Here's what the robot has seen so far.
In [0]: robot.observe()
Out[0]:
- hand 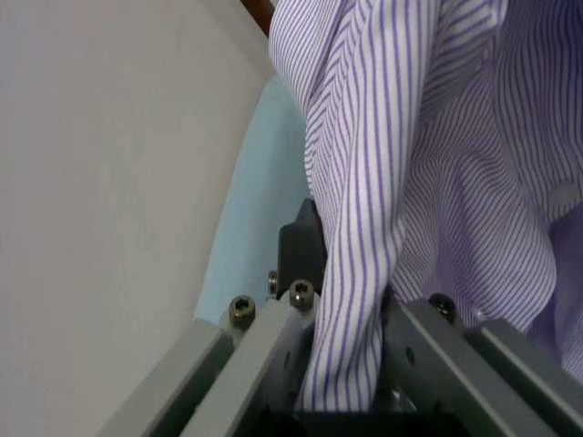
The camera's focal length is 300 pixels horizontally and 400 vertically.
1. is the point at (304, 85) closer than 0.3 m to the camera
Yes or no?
Yes
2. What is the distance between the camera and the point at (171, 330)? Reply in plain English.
That's 0.495 m.
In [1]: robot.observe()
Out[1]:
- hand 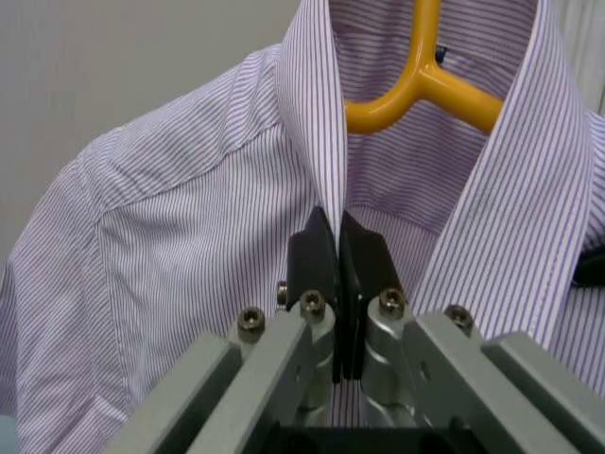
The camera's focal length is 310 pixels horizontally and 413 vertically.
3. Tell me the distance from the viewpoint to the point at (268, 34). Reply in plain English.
It's about 0.458 m away.
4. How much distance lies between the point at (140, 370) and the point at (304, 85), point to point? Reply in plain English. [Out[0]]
I get 0.447 m.
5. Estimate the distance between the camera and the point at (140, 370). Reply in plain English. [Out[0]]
Its depth is about 0.451 m.
